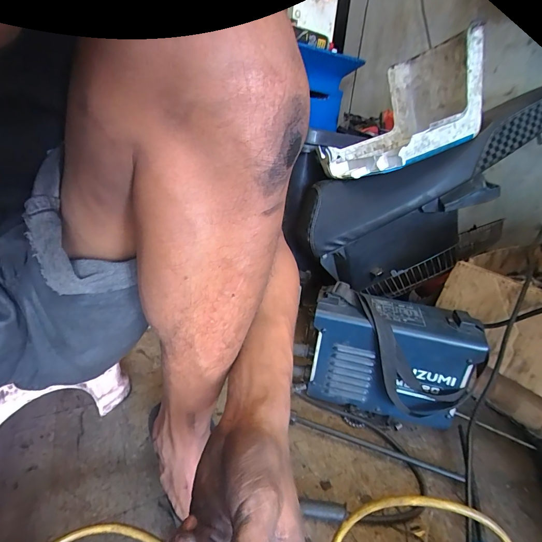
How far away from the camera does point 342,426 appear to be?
0.55 m

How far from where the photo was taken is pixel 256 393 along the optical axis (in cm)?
26.0

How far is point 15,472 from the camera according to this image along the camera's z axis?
0.42 m

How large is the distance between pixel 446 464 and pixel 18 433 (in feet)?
2.05

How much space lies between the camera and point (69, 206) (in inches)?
9.63

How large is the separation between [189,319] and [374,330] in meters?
0.37

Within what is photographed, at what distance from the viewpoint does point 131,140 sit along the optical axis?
171 millimetres

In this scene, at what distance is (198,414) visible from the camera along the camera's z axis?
0.33m

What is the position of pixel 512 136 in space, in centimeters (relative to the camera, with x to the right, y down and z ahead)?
(58.1, -32.4, 79.8)

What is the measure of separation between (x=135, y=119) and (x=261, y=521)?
21.4 centimetres

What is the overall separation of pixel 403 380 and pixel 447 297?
0.20 metres

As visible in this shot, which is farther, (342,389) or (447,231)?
(447,231)

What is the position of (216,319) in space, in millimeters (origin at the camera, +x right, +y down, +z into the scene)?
(-40, 36, 245)

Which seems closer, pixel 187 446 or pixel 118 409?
pixel 187 446

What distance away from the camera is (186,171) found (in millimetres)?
174

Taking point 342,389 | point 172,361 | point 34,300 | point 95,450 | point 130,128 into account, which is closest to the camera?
point 130,128

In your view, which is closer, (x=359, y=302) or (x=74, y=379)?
(x=74, y=379)

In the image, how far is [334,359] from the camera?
0.56m

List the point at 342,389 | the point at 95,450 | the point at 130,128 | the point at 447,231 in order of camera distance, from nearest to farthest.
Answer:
the point at 130,128 → the point at 95,450 → the point at 342,389 → the point at 447,231

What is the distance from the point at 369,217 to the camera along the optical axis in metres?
0.76

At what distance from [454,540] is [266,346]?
36.1 cm

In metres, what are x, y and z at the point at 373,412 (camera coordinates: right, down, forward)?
(0.180, 0.248, 0.583)

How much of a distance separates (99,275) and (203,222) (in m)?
0.11
